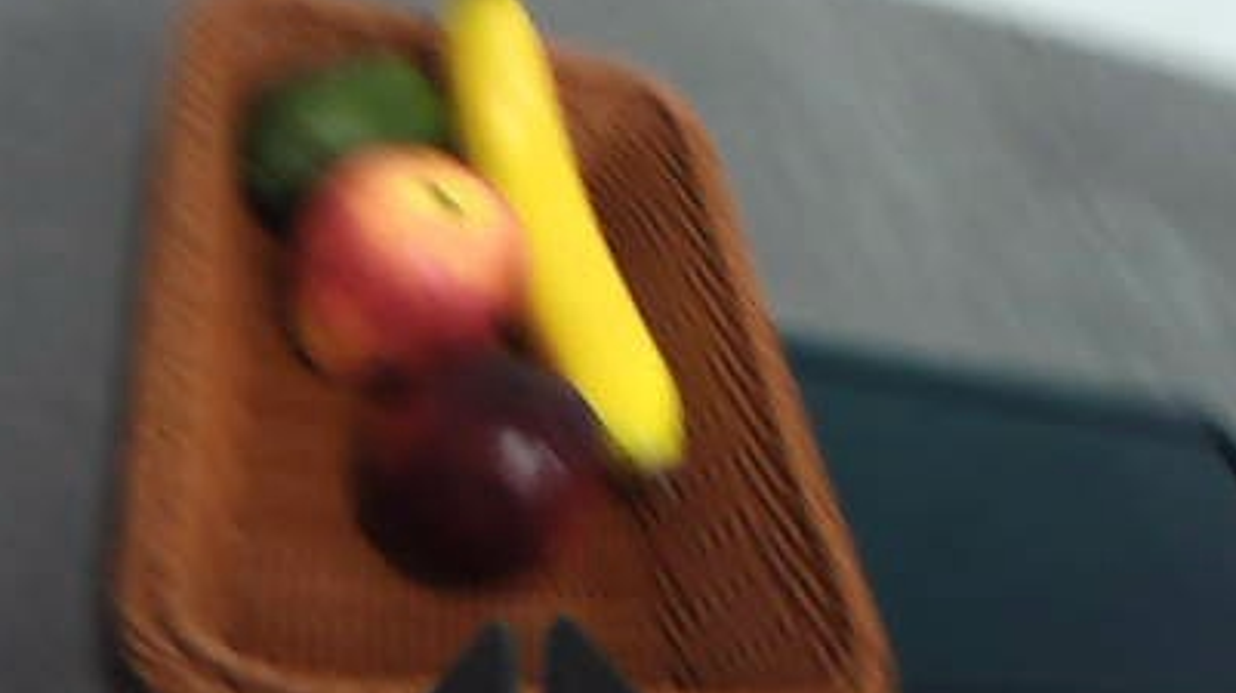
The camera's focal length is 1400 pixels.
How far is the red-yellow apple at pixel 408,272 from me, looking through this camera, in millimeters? 395
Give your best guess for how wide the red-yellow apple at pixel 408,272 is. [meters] 0.068
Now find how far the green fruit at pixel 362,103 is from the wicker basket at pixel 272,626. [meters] 0.175
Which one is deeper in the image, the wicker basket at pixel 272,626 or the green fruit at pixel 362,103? green fruit
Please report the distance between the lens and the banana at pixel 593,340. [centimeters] 43.1
